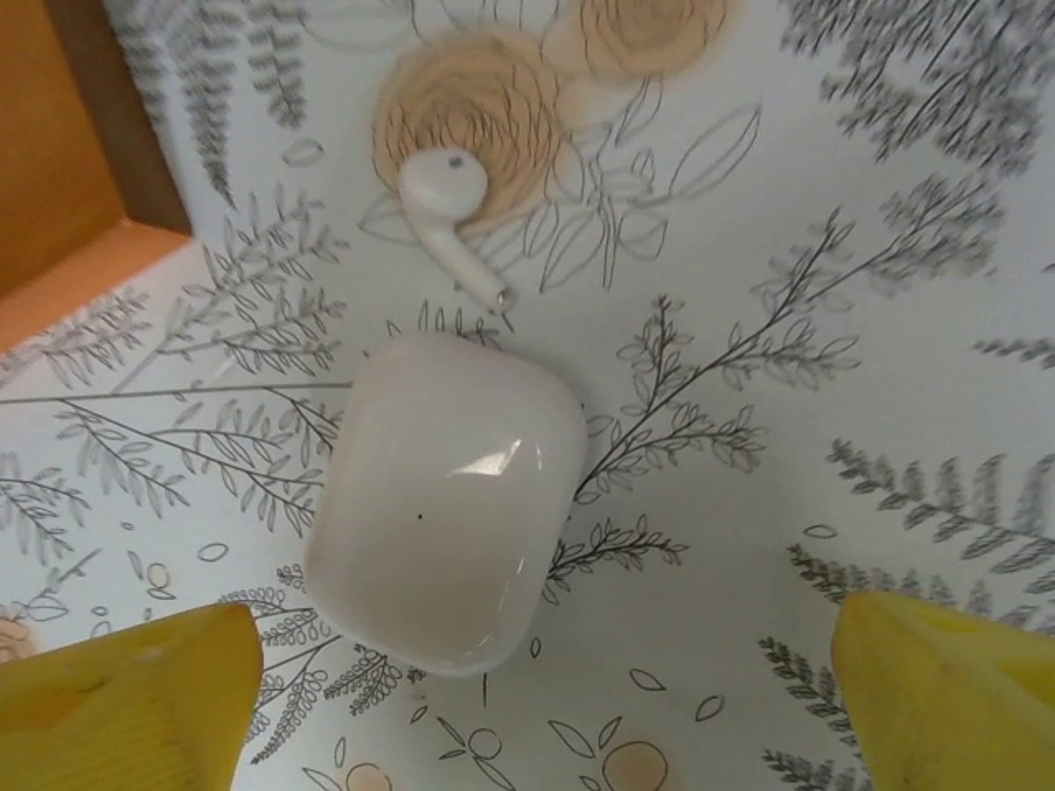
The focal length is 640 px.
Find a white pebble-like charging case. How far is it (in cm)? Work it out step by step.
Position in the image: (445, 505)
Edges: (392, 656), (494, 349)
Span in the image = √((494 − 392)² + (656 − 349)²) = 324 px
Real span ≈ 5.9 cm
Distance from the camera = focal length × real span / span in the image = 640 × 5.9 / 324 = 11.7 cm
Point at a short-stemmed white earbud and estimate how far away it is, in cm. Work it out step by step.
Position in the image: (442, 198)
Edges: (436, 148), (462, 287)
Span in the image = √((462 − 436)² + (287 − 148)²) = 141 px
Real span ≈ 2.7 cm
Distance from the camera = focal length × real span / span in the image = 640 × 2.7 / 141 = 12.3 cm
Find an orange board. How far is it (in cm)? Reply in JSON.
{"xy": [66, 149], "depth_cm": 13.0}
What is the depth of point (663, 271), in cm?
11.9
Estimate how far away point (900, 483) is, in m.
0.110
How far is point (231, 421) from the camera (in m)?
0.142
